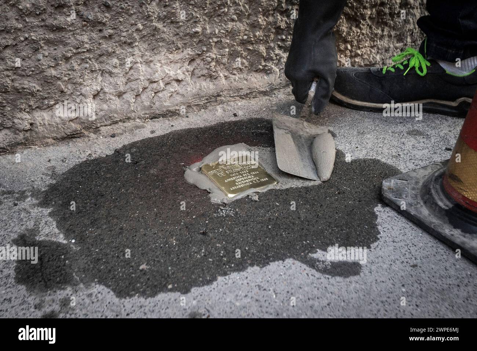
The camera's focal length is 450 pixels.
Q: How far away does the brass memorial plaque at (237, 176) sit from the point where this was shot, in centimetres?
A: 77.8 cm
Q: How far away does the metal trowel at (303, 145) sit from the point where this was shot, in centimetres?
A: 82.7 cm
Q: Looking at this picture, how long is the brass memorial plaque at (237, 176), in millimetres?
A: 128 mm
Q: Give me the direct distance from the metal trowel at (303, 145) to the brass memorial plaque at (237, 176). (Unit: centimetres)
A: 14.2 cm
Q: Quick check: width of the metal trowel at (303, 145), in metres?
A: 0.106 m
